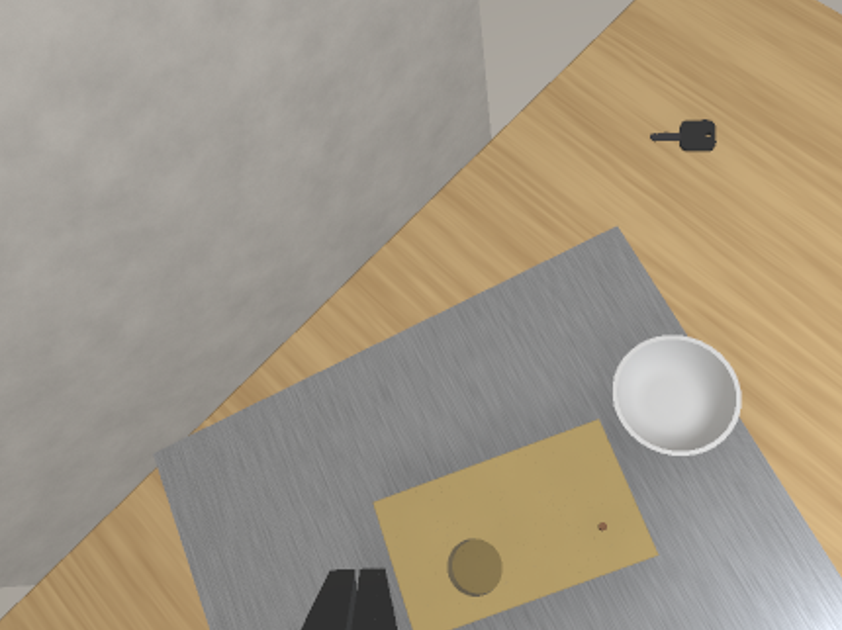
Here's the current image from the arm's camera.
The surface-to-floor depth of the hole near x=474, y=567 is 1.2 in.
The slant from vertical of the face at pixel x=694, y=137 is 89 deg.
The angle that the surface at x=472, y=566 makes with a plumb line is 90 deg.
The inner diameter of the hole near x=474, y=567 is 1.3 in.
